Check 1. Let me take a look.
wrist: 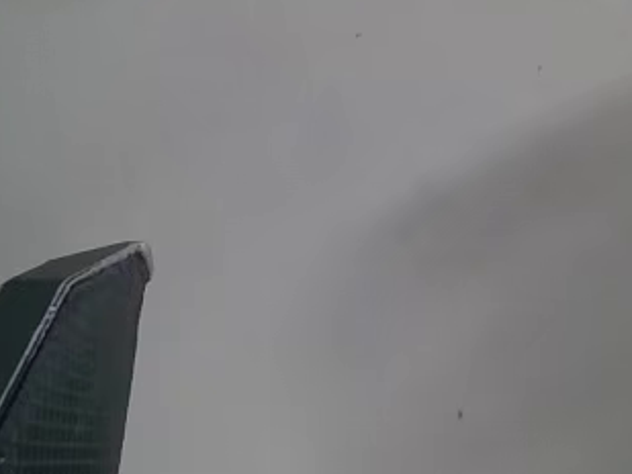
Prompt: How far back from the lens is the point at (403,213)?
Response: About 0.197 metres.

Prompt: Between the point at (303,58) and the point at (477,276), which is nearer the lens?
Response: The point at (477,276) is the nearer one.

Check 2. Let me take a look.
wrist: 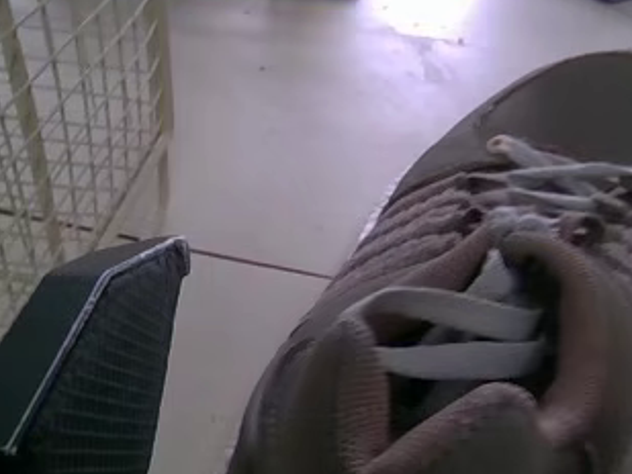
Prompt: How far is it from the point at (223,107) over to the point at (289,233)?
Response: That's roughly 0.099 metres.

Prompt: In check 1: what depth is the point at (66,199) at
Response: That's 0.229 metres.

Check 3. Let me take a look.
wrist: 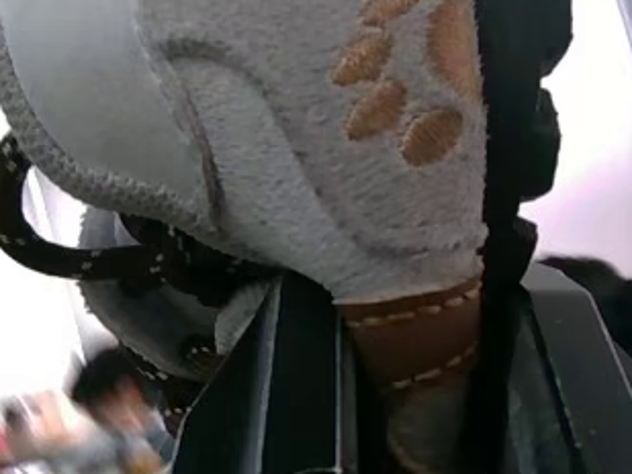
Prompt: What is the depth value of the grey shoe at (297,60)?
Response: About 0.073 metres.

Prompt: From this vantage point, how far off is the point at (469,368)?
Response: It's 0.078 metres away.

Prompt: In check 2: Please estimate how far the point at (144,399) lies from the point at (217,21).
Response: roughly 0.374 metres

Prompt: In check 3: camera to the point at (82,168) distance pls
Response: Roughly 0.084 metres.

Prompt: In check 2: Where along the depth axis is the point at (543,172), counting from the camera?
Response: Maybe 0.195 metres.

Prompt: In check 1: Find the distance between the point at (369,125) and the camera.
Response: Close to 0.209 metres.

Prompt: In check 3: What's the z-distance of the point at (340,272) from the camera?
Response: I'd estimate 0.075 metres.

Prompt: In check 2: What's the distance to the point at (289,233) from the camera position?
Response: Depth: 0.281 metres.

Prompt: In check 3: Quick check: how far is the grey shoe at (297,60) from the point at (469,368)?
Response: roughly 0.034 metres

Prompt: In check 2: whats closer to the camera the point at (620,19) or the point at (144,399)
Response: The point at (144,399) is the nearer one.

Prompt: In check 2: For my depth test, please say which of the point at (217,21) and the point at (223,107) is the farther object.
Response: The point at (217,21) is more distant.

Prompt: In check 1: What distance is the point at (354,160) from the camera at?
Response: Around 0.207 metres.

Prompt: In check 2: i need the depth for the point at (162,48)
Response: The depth is 0.263 metres.

